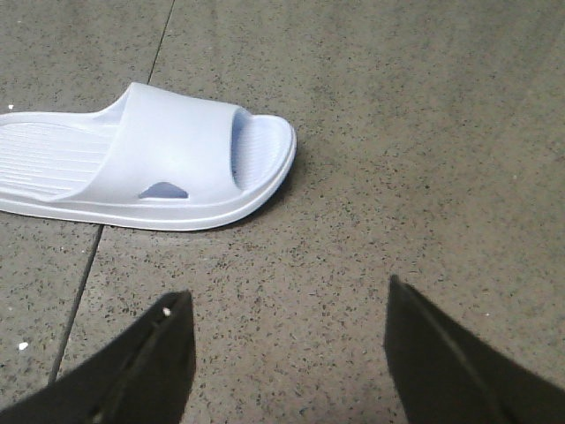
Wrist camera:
Query: I need to know: is point [234, 88] over 20 cm from the camera?
[1] Yes [2] No
Result: 1
Query: At what distance from the camera does the stone at [88, 255] appear?
[1] 29.0 cm [2] 53.9 cm
Result: 1
Query: which is deeper point [546, 127] or point [403, 205]
[1] point [403, 205] [2] point [546, 127]
Result: 2
Query: How much farther from the viewer is point [368, 49] than point [461, 313]?
[1] 18.9 cm [2] 4.6 cm [3] 9.3 cm
Result: 1
Query: Tell me how far into the scene point [92, 189] sits, measured from the camera.
[1] 28.0 cm [2] 18.8 cm
Result: 1
Query: What's the depth to point [262, 134]?
[1] 33.3 cm [2] 20.3 cm
Result: 1
